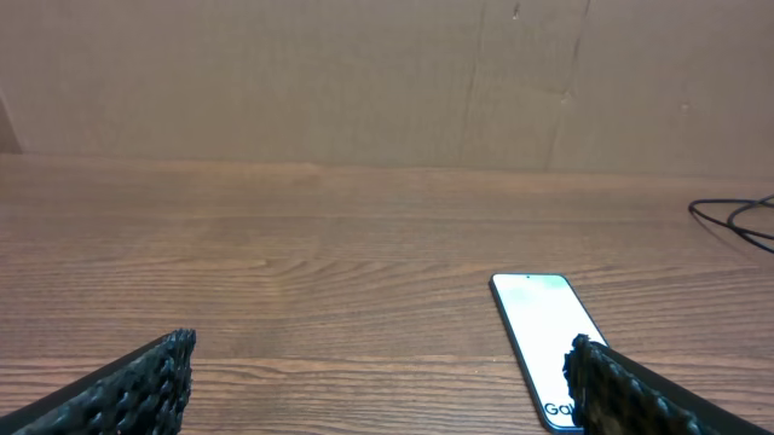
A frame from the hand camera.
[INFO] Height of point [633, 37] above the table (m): 0.201
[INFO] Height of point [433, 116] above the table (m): 0.080
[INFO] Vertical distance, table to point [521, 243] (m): 0.000
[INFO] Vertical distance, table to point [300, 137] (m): 0.042
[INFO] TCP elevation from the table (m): 0.168
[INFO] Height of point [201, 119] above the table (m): 0.064
